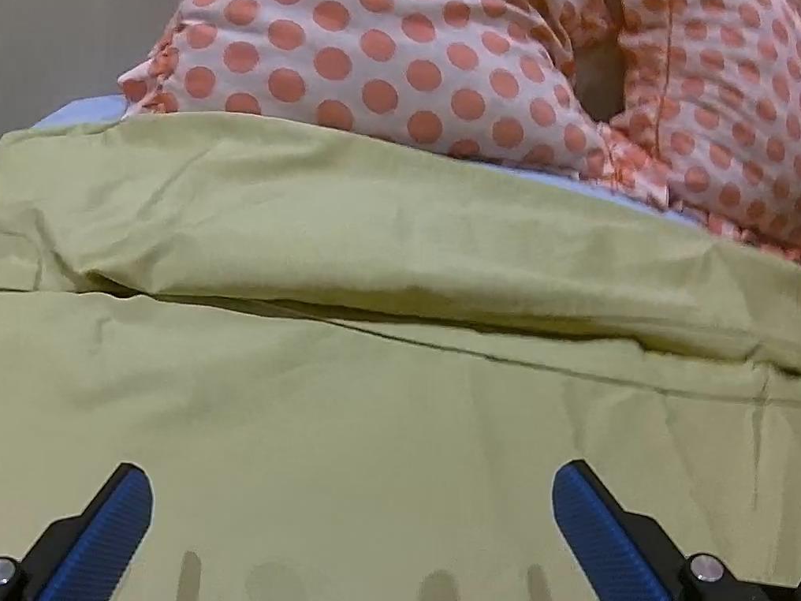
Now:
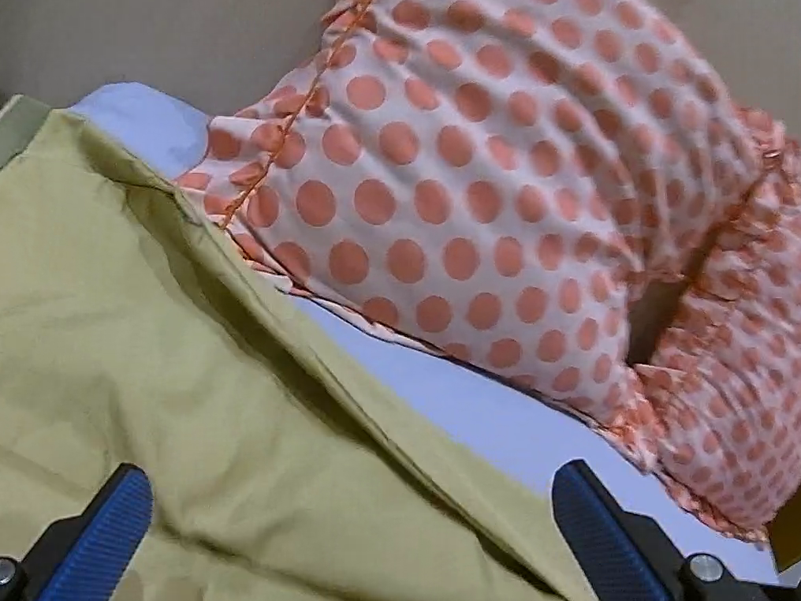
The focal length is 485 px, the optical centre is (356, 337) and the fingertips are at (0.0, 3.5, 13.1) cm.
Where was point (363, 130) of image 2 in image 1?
[213, 18]
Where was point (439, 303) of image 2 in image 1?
[343, 106]
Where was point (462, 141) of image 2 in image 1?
out of view
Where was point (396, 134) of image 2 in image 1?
[238, 6]
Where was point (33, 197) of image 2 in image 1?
out of view
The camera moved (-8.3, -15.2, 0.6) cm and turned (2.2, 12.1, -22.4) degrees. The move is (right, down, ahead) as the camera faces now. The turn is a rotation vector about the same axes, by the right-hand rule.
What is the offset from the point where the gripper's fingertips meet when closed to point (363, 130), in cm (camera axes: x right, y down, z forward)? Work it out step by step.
Match in image 1: (213, 18)
Lens distortion: too large to triangulate
Depth ≈ 31.2 cm
Right of the camera ≈ 0.4 cm
Down from the camera ≈ -14.2 cm
From the fingertips = (right, down, depth) − fingertips = (0.4, -14.2, 31.2) − (0.0, 3.5, 13.1) = (0.4, -17.7, 18.1) cm
Is that point where the fingertips would close? no
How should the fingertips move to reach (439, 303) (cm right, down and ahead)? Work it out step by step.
Match in image 1: (343, 106)
Lens distortion: too large to triangulate
Depth ≈ 34.7 cm
Right of the camera = (x − centre x) × depth / focal length = (439 − 356) × 34.7 / 485 = 5.9 cm
Down from the camera = (y − centre y) × depth / focal length = (303 − 337) × 34.7 / 485 = -2.4 cm
From the fingertips = (right, down, depth) − fingertips = (5.9, -2.4, 34.7) − (0.0, 3.5, 13.1) = (5.9, -5.9, 21.6) cm
Is that point where the fingertips would close? no
